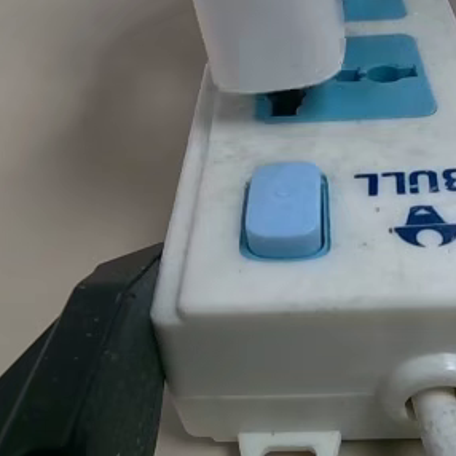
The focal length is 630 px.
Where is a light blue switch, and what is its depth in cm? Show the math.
Pixel: (284, 220)
Endpoints: (244, 211), (322, 211)
Apparent span = 322 − 244 = 78 px
Real span ≈ 1.1 cm
Distance = focal length × real span ÷ apparent span = 630 × 1.1 ÷ 78 = 8.9 cm
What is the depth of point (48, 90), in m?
0.19
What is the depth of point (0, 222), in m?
0.15
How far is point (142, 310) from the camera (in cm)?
8.3
